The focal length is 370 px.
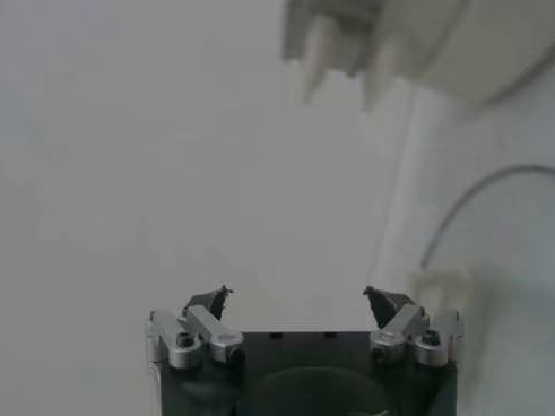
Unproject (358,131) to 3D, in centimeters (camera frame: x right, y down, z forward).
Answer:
(14.4, -13.5, 66.0)

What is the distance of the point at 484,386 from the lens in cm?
28.7

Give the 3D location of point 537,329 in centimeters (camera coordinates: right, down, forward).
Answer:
(17.6, 8.2, 24.9)

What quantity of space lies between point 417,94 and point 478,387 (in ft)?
1.55

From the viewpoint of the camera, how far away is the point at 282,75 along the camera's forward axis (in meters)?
0.67

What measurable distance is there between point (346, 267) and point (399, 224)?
144mm

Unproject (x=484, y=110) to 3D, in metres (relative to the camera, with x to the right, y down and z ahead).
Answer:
(0.217, -0.102, 0.388)

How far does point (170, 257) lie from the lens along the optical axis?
2.190 feet

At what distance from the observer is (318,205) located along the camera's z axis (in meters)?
0.66

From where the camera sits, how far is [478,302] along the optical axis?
1.057 ft

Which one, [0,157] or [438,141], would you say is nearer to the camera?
[438,141]

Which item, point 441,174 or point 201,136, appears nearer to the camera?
point 441,174

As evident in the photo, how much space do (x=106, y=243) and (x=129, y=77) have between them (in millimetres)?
298

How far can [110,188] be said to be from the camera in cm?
65.7

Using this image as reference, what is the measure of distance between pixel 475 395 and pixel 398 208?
1.078 feet

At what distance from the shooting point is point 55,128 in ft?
2.12

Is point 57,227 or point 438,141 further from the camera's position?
point 57,227

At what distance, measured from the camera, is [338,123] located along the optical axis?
0.66 meters

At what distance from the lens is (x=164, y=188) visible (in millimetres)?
664

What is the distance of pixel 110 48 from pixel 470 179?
61.9cm

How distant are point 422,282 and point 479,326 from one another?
13.0 cm
